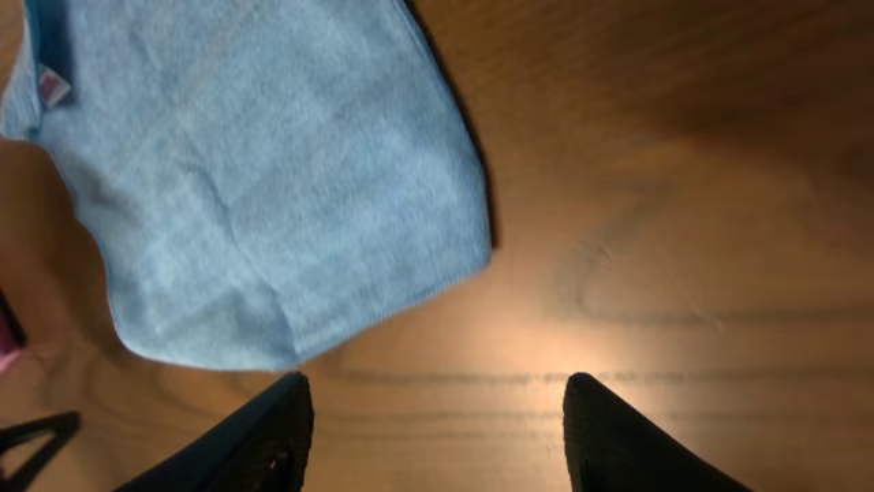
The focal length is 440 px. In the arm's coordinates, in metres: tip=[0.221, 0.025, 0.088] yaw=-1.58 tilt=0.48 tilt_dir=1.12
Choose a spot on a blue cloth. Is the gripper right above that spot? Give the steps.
Blue cloth: pixel (253, 137)
Spot straight below the gripper: (538, 278)
Error right in the picture ≈ -0.156 m
Error up in the picture ≈ 0.058 m
Picture right, in the arm's axes = (cos(yaw), sin(yaw)) = (cos(-1.58), sin(-1.58)) = (-0.009, -1.000)
Picture up, in the arm's axes = (-sin(yaw), cos(yaw)) = (1.000, -0.009)
Move = error right * picture right + error up * picture up = -0.156 * (-0.009, -1.000) + 0.058 * (1.000, -0.009) = (0.059, 0.155) m
Goal = tip + move = (0.221, 0.025) + (0.059, 0.155) = (0.280, 0.180) m
Distance to move = sqrt(0.059^2 + 0.155^2) = 0.166 m
Lined up (within 0.02 m)? 0.166 >= 0.02, so no
